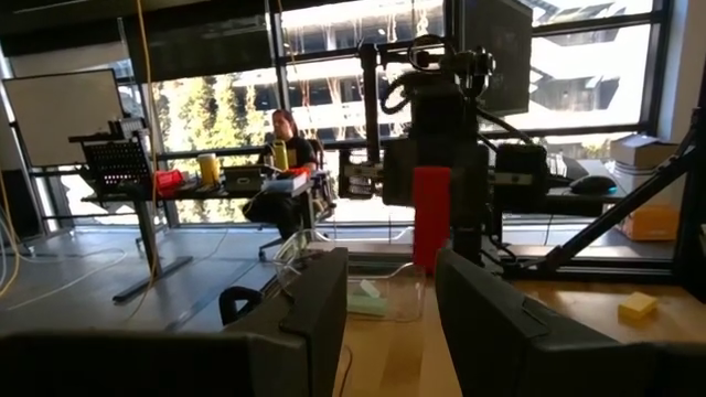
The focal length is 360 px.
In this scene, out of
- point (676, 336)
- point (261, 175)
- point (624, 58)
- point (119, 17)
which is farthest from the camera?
point (119, 17)

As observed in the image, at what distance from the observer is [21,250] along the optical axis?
365.8cm

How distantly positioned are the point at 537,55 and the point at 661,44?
0.871 metres

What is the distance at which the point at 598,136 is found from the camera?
10.066ft

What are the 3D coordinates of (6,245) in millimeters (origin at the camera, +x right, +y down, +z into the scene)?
(-3597, 449, 3631)

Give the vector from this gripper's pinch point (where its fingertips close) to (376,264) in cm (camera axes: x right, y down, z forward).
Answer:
(3.4, 11.6, 66.6)

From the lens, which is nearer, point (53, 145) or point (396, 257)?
point (396, 257)

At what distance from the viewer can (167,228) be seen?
13.079ft

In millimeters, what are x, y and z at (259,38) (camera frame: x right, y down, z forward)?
(-901, -1528, 3314)

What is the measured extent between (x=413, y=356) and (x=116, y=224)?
4.258 m

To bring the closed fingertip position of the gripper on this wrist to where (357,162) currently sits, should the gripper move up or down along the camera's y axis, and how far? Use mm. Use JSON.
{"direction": "up", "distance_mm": 59}

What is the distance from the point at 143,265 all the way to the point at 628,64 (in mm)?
4442

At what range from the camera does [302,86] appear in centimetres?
338.1

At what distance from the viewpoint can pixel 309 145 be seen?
2.881 meters

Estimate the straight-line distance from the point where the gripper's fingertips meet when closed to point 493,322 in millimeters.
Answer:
46

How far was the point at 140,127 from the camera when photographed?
213.9 centimetres

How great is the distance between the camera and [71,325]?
2256mm

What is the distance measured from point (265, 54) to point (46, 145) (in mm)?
2396

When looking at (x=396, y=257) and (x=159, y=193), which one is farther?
(x=159, y=193)

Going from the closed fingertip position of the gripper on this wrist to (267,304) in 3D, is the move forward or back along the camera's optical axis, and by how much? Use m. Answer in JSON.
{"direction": "back", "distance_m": 0.040}

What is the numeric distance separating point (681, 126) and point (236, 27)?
148.76 inches

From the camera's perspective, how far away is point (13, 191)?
376.7cm

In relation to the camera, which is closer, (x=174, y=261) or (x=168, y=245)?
(x=174, y=261)

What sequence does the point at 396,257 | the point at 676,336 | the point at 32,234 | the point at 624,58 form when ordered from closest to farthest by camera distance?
the point at 676,336
the point at 396,257
the point at 624,58
the point at 32,234

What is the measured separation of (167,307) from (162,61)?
247.8cm

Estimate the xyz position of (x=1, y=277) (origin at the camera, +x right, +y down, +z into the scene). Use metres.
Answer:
(-3.073, 0.656, 3.067)

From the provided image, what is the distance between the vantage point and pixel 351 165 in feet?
1.211
